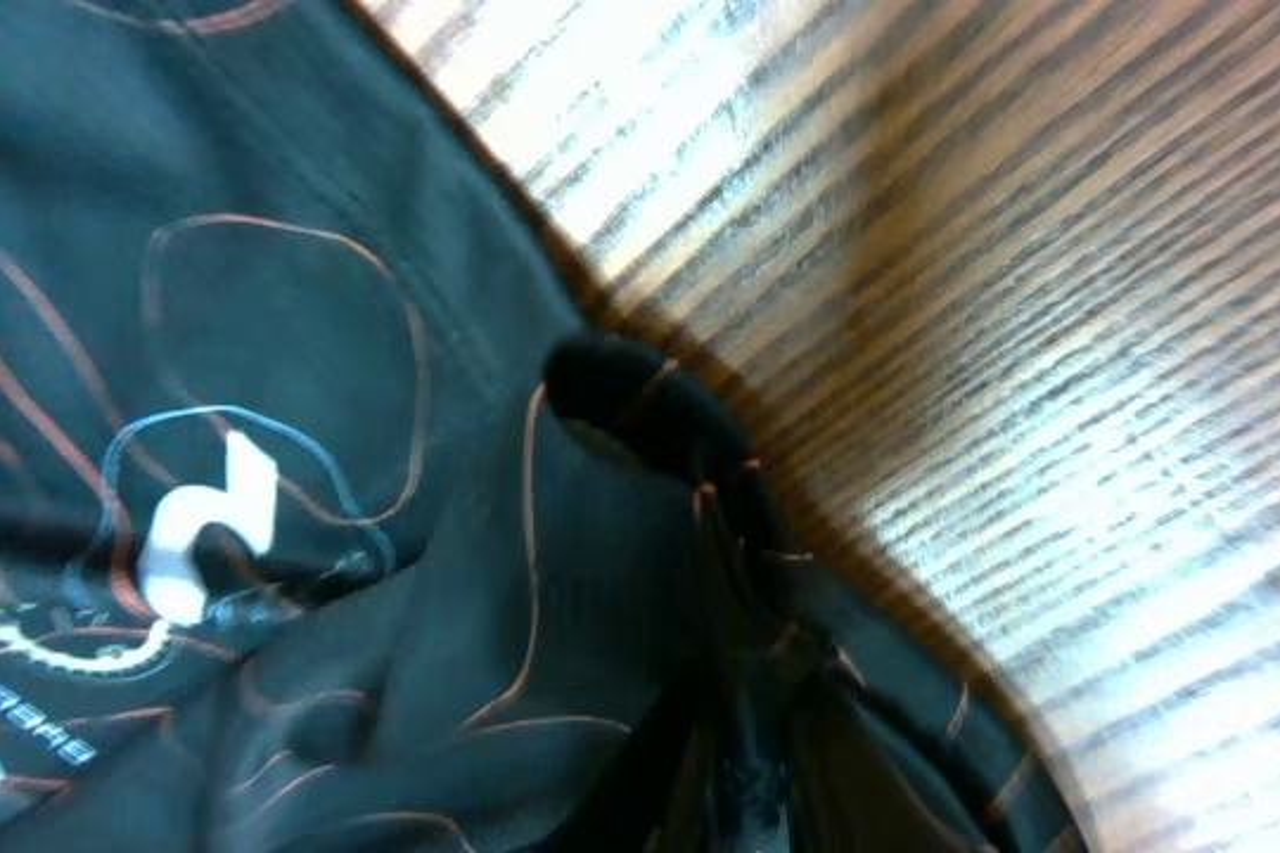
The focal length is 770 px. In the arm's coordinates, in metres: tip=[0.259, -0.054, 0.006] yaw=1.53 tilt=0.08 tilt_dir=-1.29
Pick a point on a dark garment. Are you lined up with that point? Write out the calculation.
Dark garment: pixel (527, 652)
Going straight down, the gripper lands at: (754, 647)
Gap right in the picture ≈ -0.034 m
Gap up in the picture ≈ -0.005 m
Picture right, in the arm's axes = (cos(yaw), sin(yaw)) = (cos(1.53), sin(1.53)) = (0.041, 0.999)
Picture up, in the arm's axes = (-sin(yaw), cos(yaw)) = (-0.999, 0.041)
Move = gap right × picture right + gap up × picture up = -0.034 × (0.041, 0.999) + (-0.005) × (-0.999, 0.041) = (0.004, -0.034) m
Goal = tip + move = (0.259, -0.054) + (0.004, -0.034) = (0.263, -0.088) m
Length of the move = √(0.004² + (-0.034)²) = 0.034 m
Lined up (within 0.02 m)? 0.034 ≥ 0.02, so no
